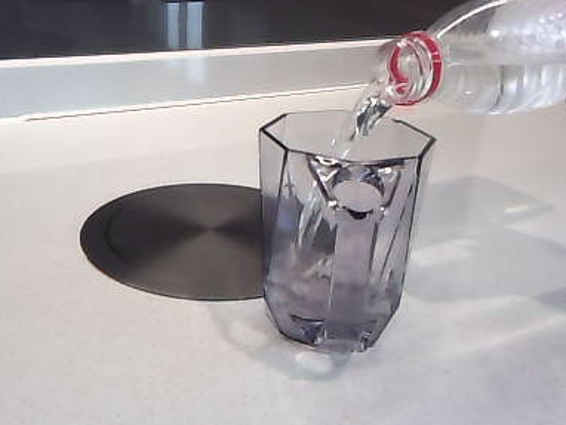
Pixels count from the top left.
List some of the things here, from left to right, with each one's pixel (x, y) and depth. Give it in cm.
black round disc: [191, 240]; 43.6 cm
clear drinking glass: [338, 216]; 29.8 cm

